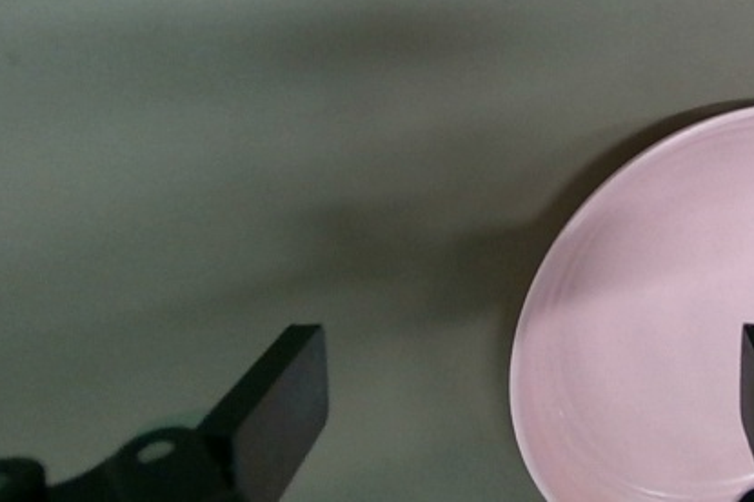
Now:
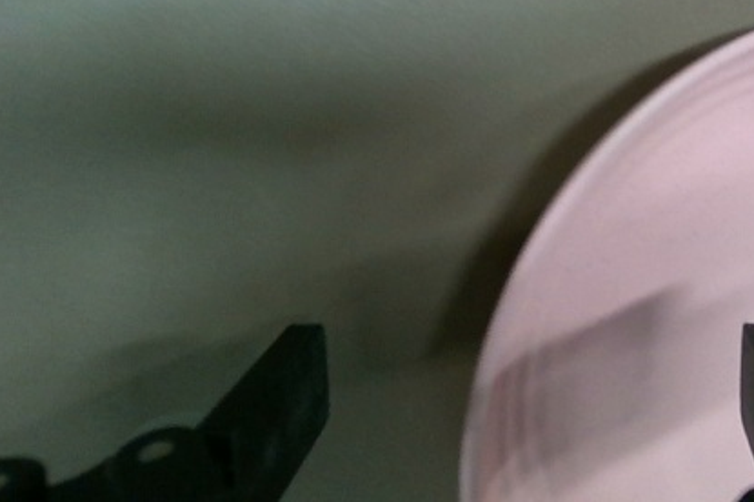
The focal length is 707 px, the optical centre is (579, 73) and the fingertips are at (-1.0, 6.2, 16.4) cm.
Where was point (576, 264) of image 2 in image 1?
[598, 246]
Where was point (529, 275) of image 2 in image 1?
[566, 249]
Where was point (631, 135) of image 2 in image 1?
[643, 165]
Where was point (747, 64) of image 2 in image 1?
[734, 126]
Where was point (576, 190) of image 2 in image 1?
[603, 194]
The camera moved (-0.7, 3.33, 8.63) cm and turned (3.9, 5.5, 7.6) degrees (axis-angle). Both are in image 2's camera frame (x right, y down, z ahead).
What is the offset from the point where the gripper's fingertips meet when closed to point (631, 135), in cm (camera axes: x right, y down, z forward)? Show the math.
Match in image 1: (643, 165)
Lens distortion: small
With the camera's turn undone = (643, 165) rotated by (-3.9, -5.5, -7.6) degrees = (590, 209)
Parallax in y = 209 - 135 = 74 px
Pixels from centre = 209 - 73 = 136 px
Depth = (focal length * move down - pixels from centre * move ahead) / parallax = (707 * 3.33 - 136 * 8.63) / 74 = (2354.31 - 1173.68) / 74 = 1180.63 / 74 = 16.0 cm
Right of the camera = (x - centre x) * depth / focal length = (631 - 579) * 16.0 / 707 = 1.2 cm
Down from the camera = (y - centre y) * depth / focal length = (135 - 73) * 16.0 / 707 = 1.4 cm
Offset = (right, down, depth) - fingertips = (1.2, 1.4, 16.0) - (-1.0, 6.2, 16.4) = (2.2, -4.8, -0.4) cm
Would the fingertips close on that exact spot? no
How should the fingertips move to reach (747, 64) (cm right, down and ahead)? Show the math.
Match in image 1: (734, 126)
Lens distortion: small
With the camera's turn undone = (734, 126) rotated by (-3.9, -5.5, -7.6) degrees = (674, 157)
Parallax in y = 157 - 64 = 93 px
Pixels from centre = 157 - 73 = 84 px
Depth = (focal length * move down - pixels from centre * move ahead) / parallax = (707 * 3.33 - 84 * 8.63) / 93 = (2354.31 - 724.92) / 93 = 1629.39 / 93 = 17.5 cm
Right of the camera = (x - centre x) * depth / focal length = (747 - 579) * 17.5 / 707 = 4.2 cm
Down from the camera = (y - centre y) * depth / focal length = (64 - 73) * 17.5 / 707 = -0.2 cm
Offset = (right, down, depth) - fingertips = (4.2, -0.2, 17.5) - (-1.0, 6.2, 16.4) = (5.2, -6.4, 1.1) cm
Would the fingertips close on that exact spot? no
